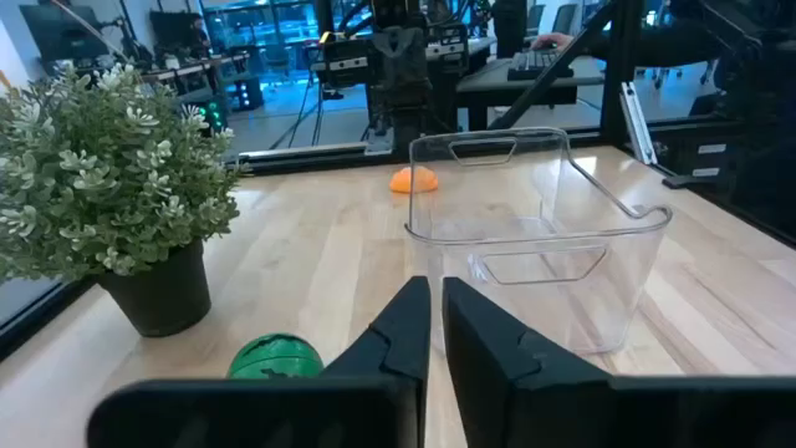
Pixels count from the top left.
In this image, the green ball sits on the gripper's left.
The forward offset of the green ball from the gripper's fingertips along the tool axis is 110 millimeters.
